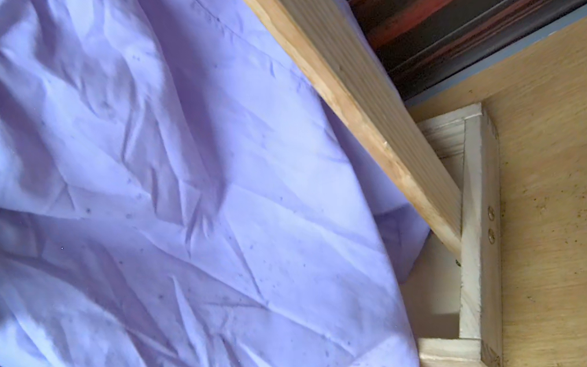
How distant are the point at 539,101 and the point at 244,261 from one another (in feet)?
1.152

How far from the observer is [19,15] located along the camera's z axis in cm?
21.3

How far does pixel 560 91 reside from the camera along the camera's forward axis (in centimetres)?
42.5

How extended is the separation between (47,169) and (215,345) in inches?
5.68

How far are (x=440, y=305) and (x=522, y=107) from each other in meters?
0.217

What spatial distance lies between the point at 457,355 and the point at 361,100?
19.2cm

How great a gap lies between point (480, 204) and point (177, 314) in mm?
266

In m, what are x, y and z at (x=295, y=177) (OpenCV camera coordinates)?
(0.000, -0.003, 0.278)

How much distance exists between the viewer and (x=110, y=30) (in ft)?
0.762

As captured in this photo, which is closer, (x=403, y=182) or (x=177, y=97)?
(x=177, y=97)

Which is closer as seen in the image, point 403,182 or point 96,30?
point 96,30

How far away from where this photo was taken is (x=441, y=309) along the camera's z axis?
366mm

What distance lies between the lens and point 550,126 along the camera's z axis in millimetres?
410

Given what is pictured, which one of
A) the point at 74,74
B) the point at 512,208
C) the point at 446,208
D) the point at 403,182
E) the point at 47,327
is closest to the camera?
the point at 47,327

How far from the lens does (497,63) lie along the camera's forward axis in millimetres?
498

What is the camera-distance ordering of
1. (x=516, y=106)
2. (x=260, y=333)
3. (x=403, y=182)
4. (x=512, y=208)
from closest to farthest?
(x=260, y=333)
(x=403, y=182)
(x=512, y=208)
(x=516, y=106)

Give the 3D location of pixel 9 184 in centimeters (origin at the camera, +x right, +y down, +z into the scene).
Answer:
(-15.4, 0.1, 19.5)

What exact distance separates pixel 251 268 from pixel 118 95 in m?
0.137

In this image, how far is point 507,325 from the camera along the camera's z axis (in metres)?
0.333

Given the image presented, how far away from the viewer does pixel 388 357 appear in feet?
0.970

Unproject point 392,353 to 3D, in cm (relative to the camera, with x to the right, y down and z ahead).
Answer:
(7.4, 12.2, 29.4)

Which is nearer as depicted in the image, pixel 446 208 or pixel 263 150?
pixel 263 150

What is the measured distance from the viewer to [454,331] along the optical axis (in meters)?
0.347
